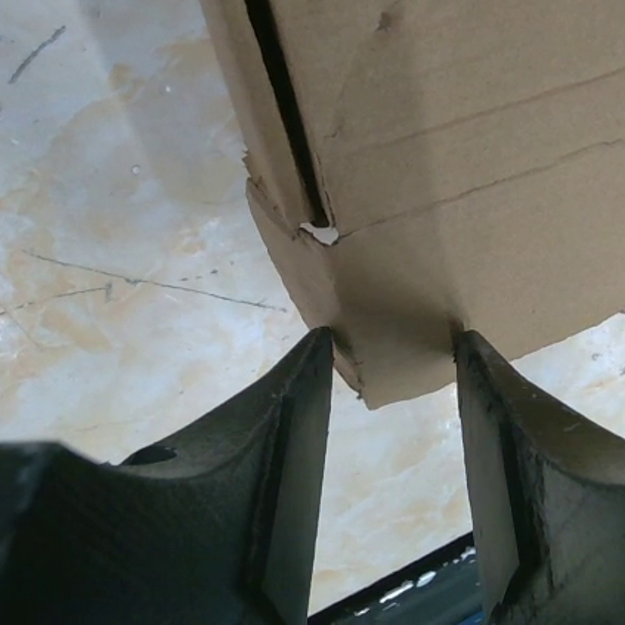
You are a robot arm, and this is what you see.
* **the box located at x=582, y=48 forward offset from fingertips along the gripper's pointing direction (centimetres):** 3.5
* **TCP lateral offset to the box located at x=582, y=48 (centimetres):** right by 3.8
